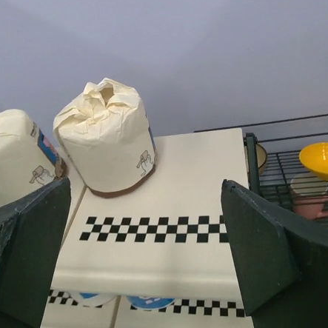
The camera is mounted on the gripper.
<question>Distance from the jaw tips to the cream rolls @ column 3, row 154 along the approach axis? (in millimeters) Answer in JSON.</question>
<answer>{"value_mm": 144}</answer>
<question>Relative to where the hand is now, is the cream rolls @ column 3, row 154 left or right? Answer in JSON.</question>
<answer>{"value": "left"}</answer>
